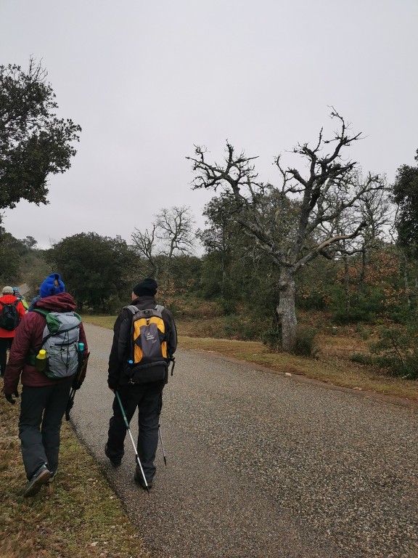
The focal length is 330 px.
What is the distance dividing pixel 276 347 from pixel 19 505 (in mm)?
10058

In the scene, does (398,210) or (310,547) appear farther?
(398,210)

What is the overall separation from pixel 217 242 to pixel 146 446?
30204 millimetres

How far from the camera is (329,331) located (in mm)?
20281

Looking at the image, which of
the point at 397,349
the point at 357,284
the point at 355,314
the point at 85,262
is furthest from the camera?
the point at 85,262

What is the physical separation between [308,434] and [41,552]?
345 centimetres

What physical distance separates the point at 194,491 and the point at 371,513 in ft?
5.29

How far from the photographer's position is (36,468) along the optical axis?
2994 mm

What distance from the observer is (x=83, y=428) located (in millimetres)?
4742

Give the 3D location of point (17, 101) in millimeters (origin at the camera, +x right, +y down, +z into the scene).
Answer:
(-6396, -5935, 11109)

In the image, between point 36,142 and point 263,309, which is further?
point 263,309

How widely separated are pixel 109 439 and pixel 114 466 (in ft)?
0.94

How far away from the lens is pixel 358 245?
17578 mm

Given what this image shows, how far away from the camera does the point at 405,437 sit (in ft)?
15.5

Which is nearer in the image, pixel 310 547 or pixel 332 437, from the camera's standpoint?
pixel 310 547

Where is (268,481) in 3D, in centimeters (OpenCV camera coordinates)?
(62, 208, 342)

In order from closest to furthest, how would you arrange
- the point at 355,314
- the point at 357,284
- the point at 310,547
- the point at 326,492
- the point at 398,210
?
the point at 310,547 → the point at 326,492 → the point at 398,210 → the point at 355,314 → the point at 357,284

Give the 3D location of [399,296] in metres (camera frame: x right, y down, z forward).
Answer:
(12.44, 1.11, 21.69)

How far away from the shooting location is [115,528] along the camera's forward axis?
2650 millimetres

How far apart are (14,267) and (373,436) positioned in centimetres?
4864

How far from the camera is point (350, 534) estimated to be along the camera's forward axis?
268 cm

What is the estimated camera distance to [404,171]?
52.2 ft

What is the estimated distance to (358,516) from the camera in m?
2.92
